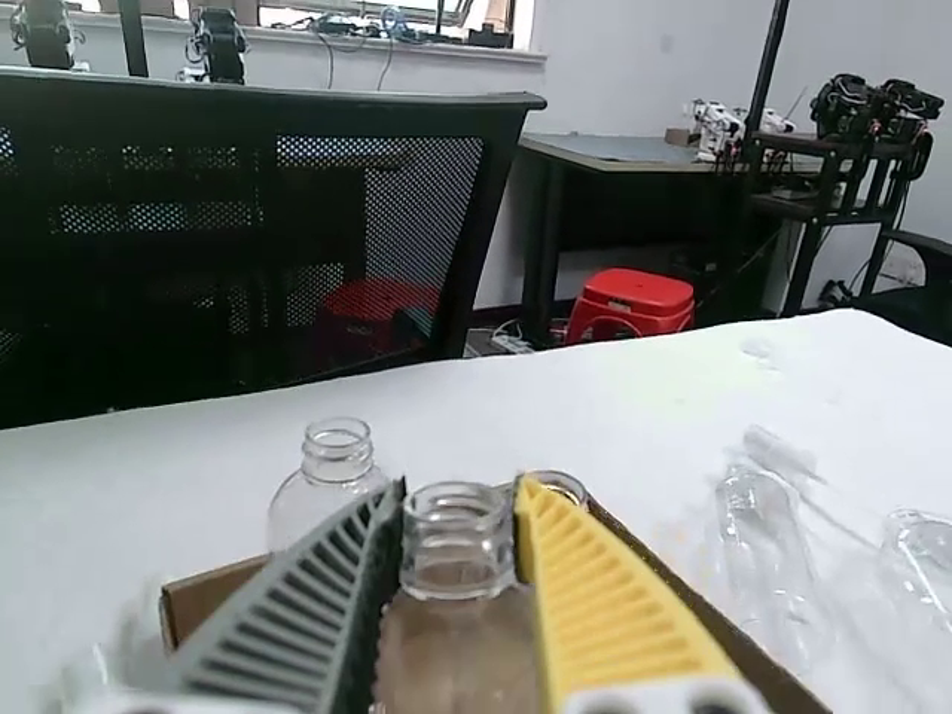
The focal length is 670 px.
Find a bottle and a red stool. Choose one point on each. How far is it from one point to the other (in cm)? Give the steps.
Bottle: pixel (338, 472), depth ≈ 18.8 cm
Red stool: pixel (646, 304), depth ≈ 167.7 cm
Offset across the image ≈ 51.4 cm
Depth offset = 167.7 − 18.8 = 148.9 cm
Total distance = √(offset across the image² + depth offset²) = √(51.4² + 148.9²) = 157.5 cm
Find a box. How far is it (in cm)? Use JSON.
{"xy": [189, 598], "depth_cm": 19.0}
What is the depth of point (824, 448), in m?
0.415
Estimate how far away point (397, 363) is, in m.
0.585
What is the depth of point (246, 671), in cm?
8.1
